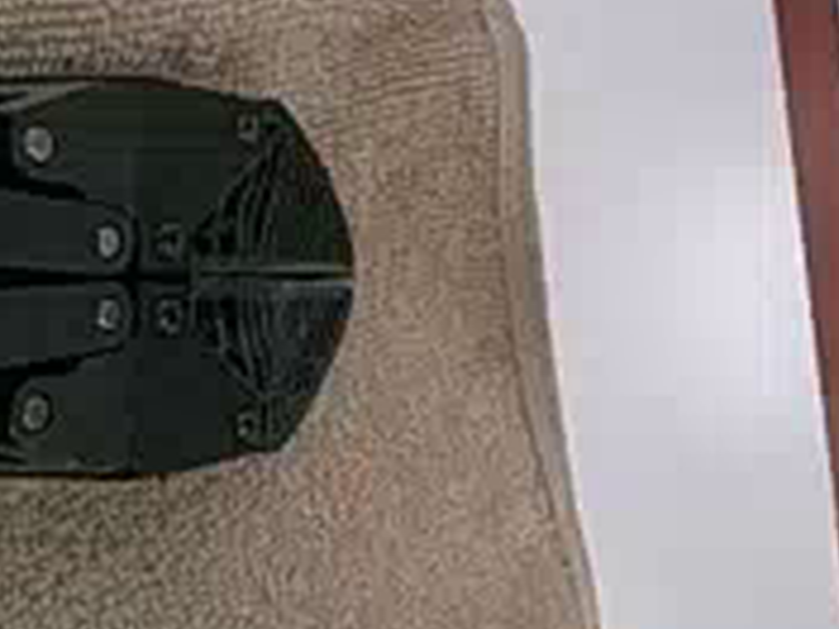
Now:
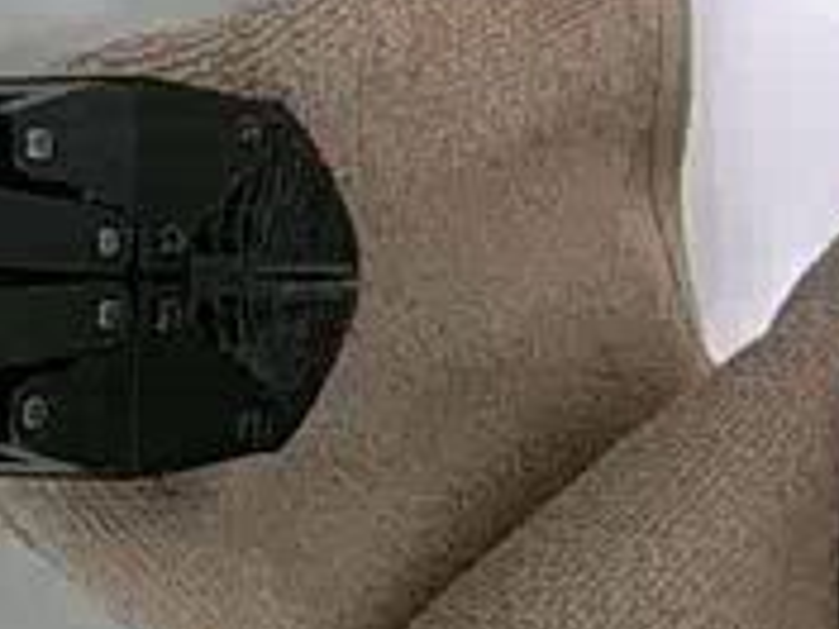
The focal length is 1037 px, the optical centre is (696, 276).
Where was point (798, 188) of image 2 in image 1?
out of view
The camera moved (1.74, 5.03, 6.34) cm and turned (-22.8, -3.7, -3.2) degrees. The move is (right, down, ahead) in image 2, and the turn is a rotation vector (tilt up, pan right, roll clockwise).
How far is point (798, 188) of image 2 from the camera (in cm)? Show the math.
Match in image 1: out of view, so can't triangulate
Estimated depth ≈ 40.3 cm
